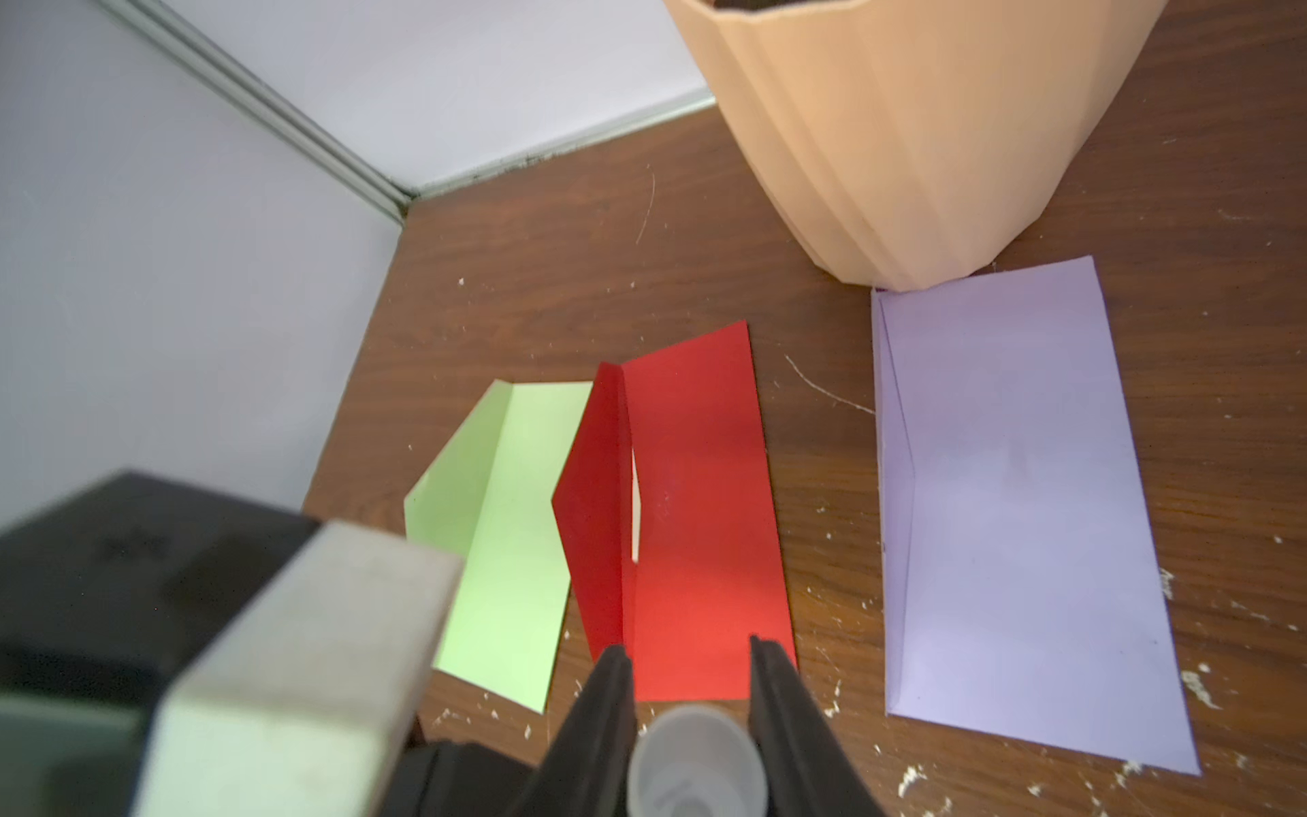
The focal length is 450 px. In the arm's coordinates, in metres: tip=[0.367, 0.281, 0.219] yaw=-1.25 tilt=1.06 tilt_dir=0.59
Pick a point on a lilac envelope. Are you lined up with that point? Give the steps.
Lilac envelope: at (1010, 508)
Going straight down, the gripper lands at: (675, 669)
Gap right in the image ≈ 0.106 m
Gap up in the image ≈ 0.079 m
Image right, in the arm's axes = (cos(yaw), sin(yaw)) = (cos(-1.25), sin(-1.25)) = (0.315, -0.949)
Image up, in the arm's axes = (-sin(yaw), cos(yaw)) = (0.949, 0.315)
Move = gap right · image right + gap up · image up = 0.106 · (0.315, -0.949) + 0.079 · (0.949, 0.315) = (0.108, -0.076) m
Goal = tip + move = (0.367, 0.281) + (0.108, -0.076) = (0.475, 0.205) m
Length of the move = √(0.108² + (-0.076)²) = 0.132 m
Lined up (within 0.02 m)? 0.132 ≥ 0.02, so no
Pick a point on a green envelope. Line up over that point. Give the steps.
Green envelope: at (508, 537)
Going straight down, the gripper lands at: (675, 669)
Gap right in the image ≈ -0.252 m
Gap up in the image ≈ 0.106 m
Image right, in the arm's axes = (cos(yaw), sin(yaw)) = (cos(-1.25), sin(-1.25)) = (0.315, -0.949)
Image up, in the arm's axes = (-sin(yaw), cos(yaw)) = (0.949, 0.315)
Move = gap right · image right + gap up · image up = -0.252 · (0.315, -0.949) + 0.106 · (0.949, 0.315) = (0.021, 0.273) m
Goal = tip + move = (0.367, 0.281) + (0.021, 0.273) = (0.388, 0.554) m
Length of the move = √(0.021² + 0.273²) = 0.274 m
Lined up before the move (within 0.02 m)? 0.274 ≥ 0.02, so no
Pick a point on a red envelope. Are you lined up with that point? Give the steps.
Red envelope: at (701, 508)
Going straight down, the gripper lands at: (675, 669)
Gap right in the image ≈ -0.070 m (measured in the arm's xy plane; from this camera angle, the point appears right of the landing spot)
Gap up in the image ≈ 0.103 m
Image right, in the arm's axes = (cos(yaw), sin(yaw)) = (cos(-1.25), sin(-1.25)) = (0.315, -0.949)
Image up, in the arm's axes = (-sin(yaw), cos(yaw)) = (0.949, 0.315)
Move = gap right · image right + gap up · image up = -0.070 · (0.315, -0.949) + 0.103 · (0.949, 0.315) = (0.076, 0.099) m
Goal = tip + move = (0.367, 0.281) + (0.076, 0.099) = (0.443, 0.380) m
Length of the move = √(0.076² + 0.099²) = 0.125 m
Lined up (within 0.02 m)? 0.125 ≥ 0.02, so no
